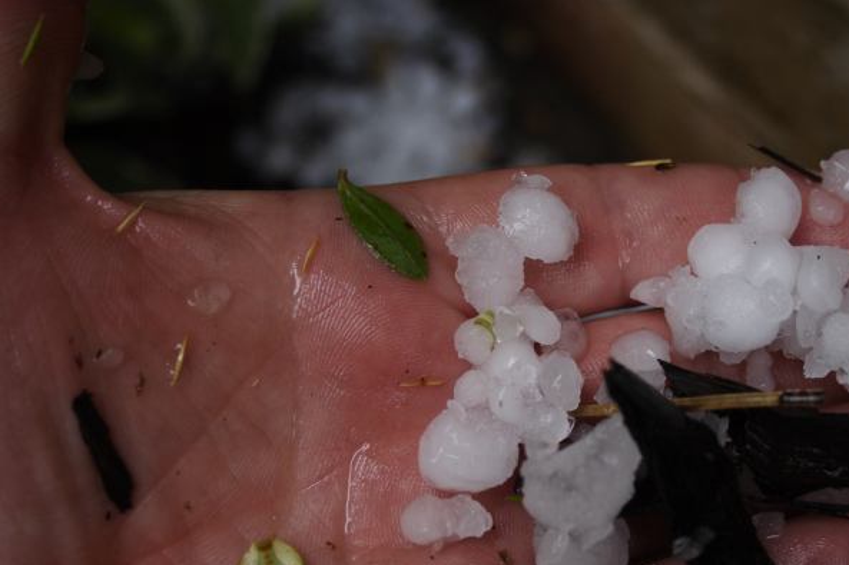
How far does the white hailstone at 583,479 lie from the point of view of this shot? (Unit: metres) ~0.200 m
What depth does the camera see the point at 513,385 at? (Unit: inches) ~8.2 in
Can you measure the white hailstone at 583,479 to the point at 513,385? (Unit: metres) ~0.018 m
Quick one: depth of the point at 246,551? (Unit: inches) ~8.0 in
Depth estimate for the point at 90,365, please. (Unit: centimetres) ~19.8 cm
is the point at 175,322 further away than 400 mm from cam nope
